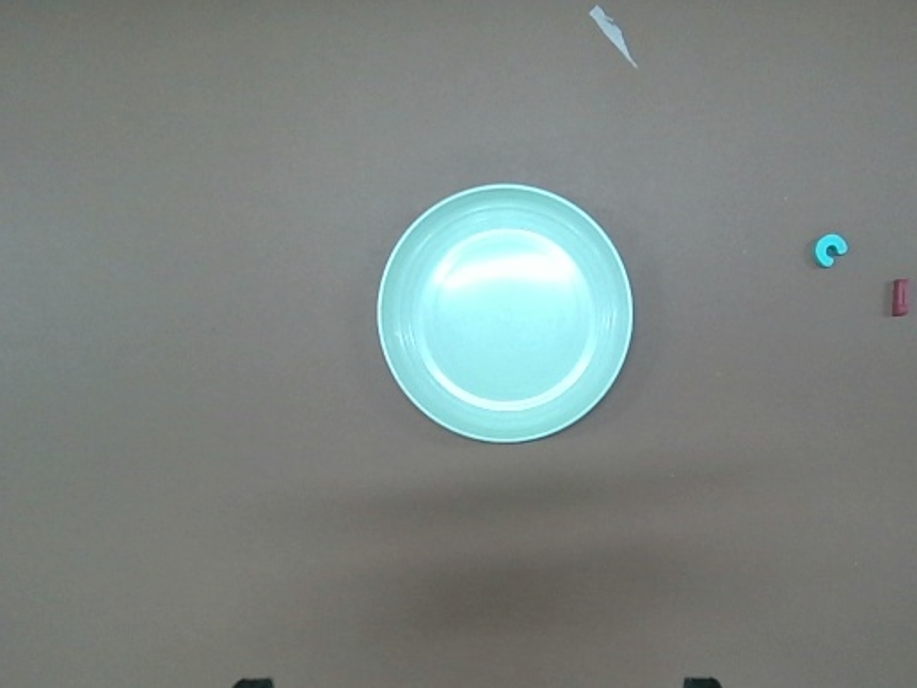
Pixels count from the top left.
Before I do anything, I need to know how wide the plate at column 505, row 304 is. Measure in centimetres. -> Probably around 19.6 cm.
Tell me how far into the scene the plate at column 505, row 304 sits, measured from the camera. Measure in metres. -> 0.550 m, roughly.
